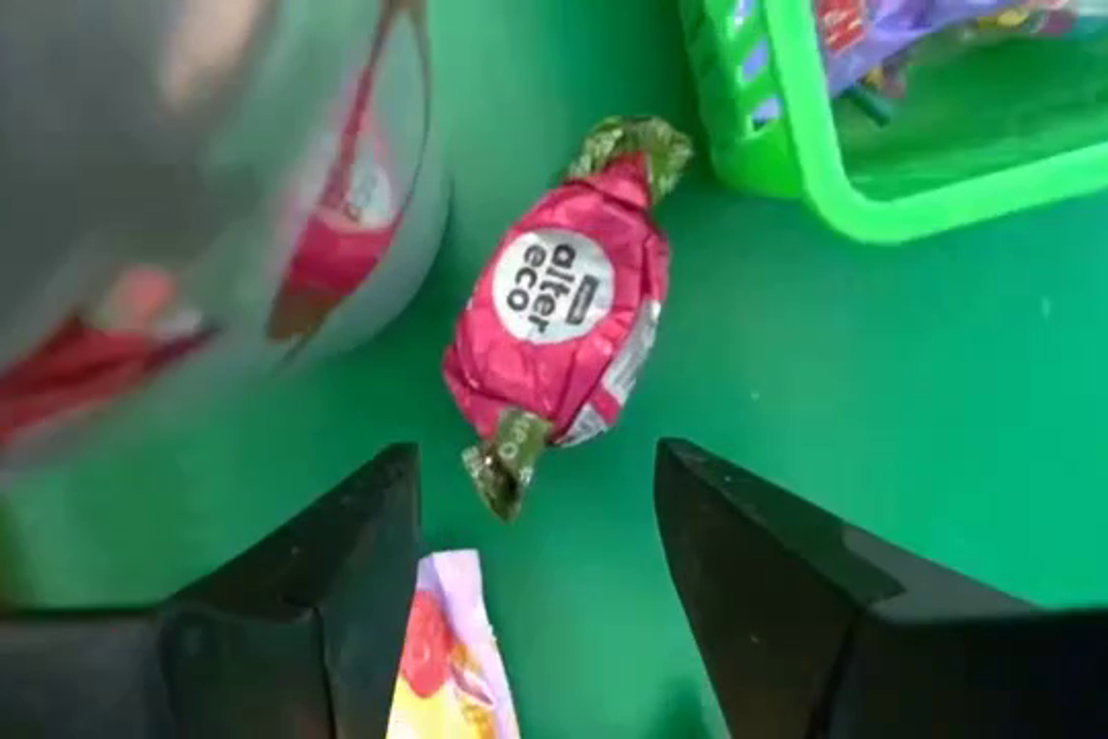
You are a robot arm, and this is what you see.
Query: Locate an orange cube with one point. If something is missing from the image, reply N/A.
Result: N/A
